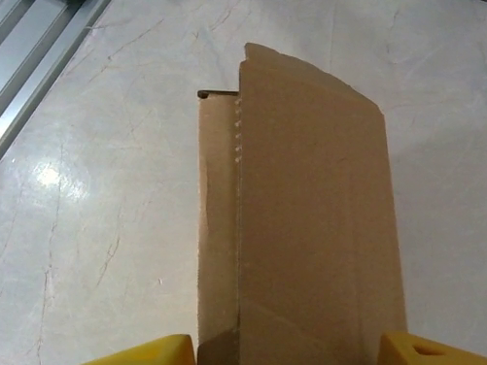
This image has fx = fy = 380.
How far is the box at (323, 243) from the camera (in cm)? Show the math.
Actual size ≈ 5.6 cm
Endpoints: (199, 243), (398, 243)
Apparent size = 398 - 199 = 199 px
Distance from the camera = focal length × actual size / apparent size = 380 × 5.6 / 199 = 10.7 cm
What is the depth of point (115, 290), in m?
0.236
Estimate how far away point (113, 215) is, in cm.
24.8
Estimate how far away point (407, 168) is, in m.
0.292
